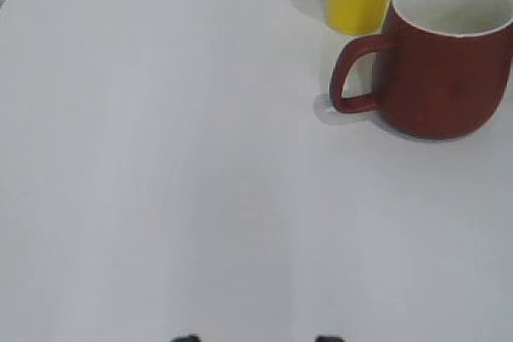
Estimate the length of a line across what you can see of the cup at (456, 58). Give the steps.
Real size ≈ 8.4 cm
Edges: (381, 34), (508, 76)
Size in pixels = sqrt((508 - 381)^2 + (76 - 34)^2) = 134 px
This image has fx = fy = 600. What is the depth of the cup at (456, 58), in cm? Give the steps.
Depth = focal length * real size / size in pixels = 600 * 8.4 / 134 = 37.6 cm
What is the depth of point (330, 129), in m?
0.427
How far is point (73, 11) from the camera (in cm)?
55.4
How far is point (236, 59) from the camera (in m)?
0.491
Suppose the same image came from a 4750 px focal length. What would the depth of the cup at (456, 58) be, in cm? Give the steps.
Depth = focal length * real size / size in pixels = 4750 * 8.4 / 134 = 297.8 cm
